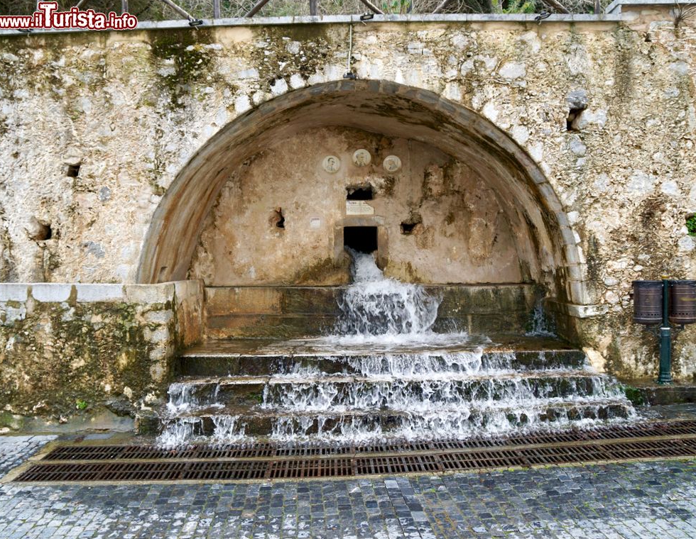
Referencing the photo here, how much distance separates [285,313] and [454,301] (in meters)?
2.19

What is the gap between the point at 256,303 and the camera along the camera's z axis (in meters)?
6.80

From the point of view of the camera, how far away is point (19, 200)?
5.14 m

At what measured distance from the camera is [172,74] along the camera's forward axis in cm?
511

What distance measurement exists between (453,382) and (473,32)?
3.42m

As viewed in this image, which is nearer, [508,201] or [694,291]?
[694,291]

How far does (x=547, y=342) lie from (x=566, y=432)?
5.02 feet

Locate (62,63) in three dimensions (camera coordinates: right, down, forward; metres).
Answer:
(-2.78, -2.01, 5.13)

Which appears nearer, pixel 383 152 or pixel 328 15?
pixel 328 15

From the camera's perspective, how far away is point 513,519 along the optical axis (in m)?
3.25

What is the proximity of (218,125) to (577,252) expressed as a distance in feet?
12.5

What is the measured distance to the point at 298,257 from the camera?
23.7 ft

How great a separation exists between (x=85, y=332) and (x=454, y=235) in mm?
4727

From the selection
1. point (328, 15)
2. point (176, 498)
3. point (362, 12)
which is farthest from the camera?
point (362, 12)

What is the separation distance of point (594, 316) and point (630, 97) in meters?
2.25

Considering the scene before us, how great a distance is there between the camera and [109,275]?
5150 mm

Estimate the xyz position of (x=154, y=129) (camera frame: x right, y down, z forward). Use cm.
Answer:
(-188, -136, 511)

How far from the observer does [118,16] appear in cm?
515

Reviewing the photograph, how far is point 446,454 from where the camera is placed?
4255 mm

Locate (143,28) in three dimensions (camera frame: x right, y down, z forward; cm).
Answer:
(-198, -233, 510)

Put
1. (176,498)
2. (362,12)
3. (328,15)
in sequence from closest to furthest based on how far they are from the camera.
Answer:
(176,498) < (328,15) < (362,12)

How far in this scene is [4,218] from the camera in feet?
16.9

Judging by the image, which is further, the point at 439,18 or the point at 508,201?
the point at 508,201
